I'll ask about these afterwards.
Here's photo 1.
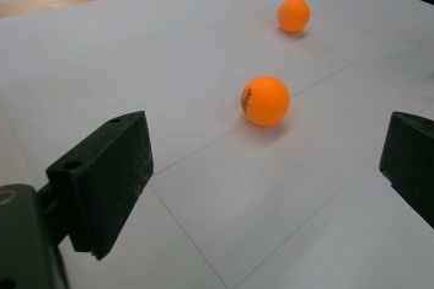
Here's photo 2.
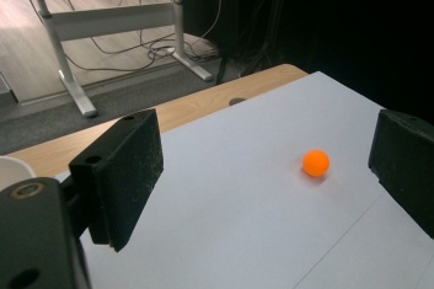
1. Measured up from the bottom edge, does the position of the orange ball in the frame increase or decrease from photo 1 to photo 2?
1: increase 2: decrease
2
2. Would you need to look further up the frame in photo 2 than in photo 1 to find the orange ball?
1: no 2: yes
1
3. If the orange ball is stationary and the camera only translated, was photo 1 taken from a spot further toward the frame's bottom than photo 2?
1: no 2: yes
2
